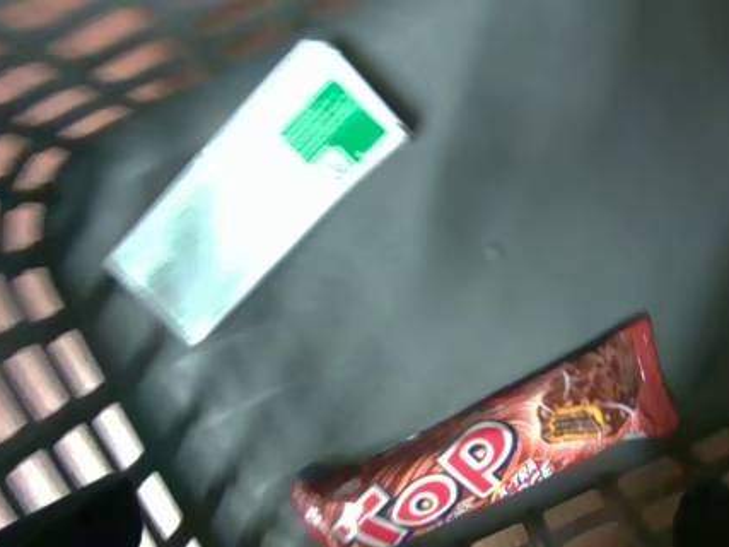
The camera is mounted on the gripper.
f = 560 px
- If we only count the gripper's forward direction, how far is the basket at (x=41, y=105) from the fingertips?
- 5.0 inches
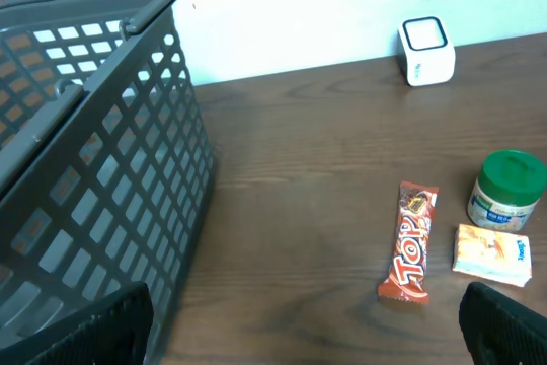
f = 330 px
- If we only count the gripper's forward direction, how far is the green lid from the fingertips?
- 10.1 inches
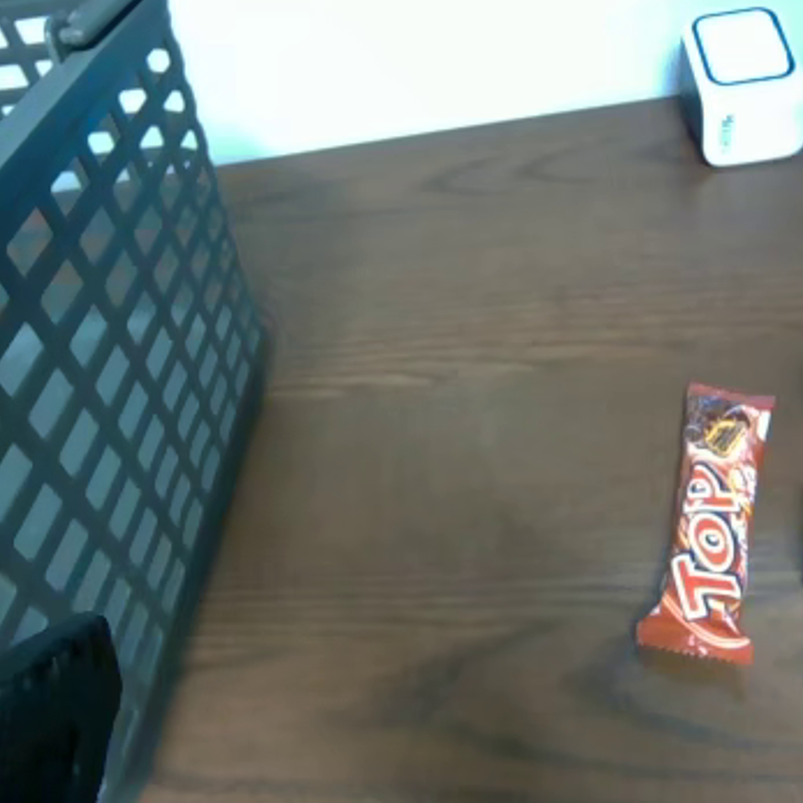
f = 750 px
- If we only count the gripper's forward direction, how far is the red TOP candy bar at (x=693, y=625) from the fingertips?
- 8.1 inches
